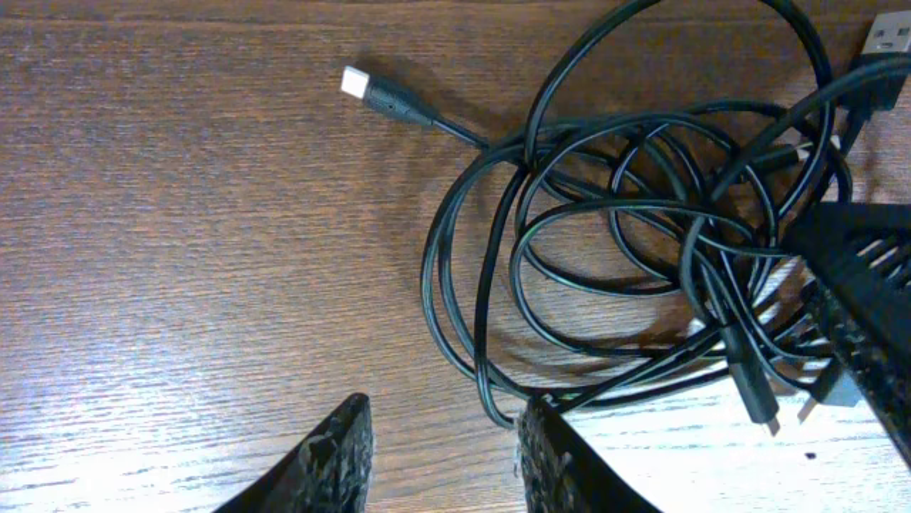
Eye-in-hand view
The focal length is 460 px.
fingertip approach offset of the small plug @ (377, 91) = 7 cm
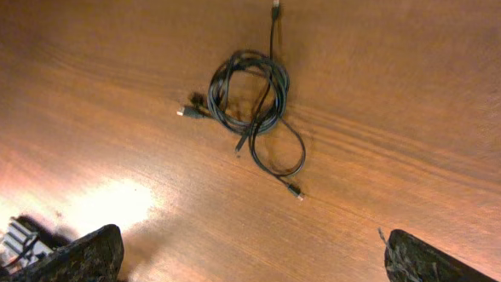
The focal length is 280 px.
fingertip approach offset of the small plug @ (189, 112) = 33 cm
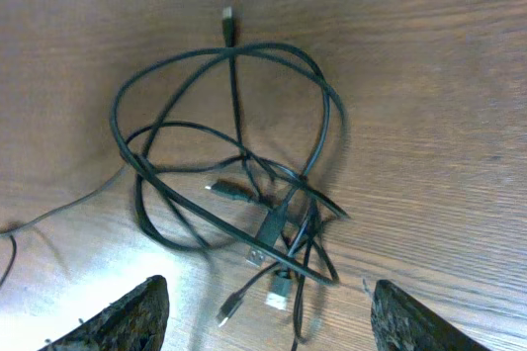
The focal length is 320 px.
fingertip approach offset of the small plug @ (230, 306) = 12 cm
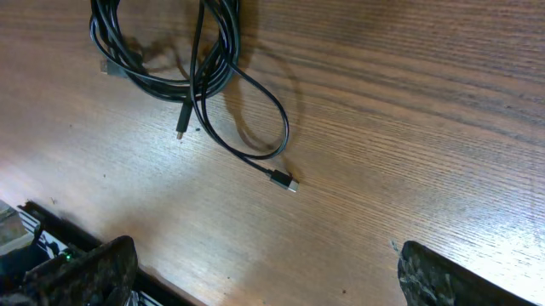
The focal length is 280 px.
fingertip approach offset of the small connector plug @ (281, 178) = 12 cm
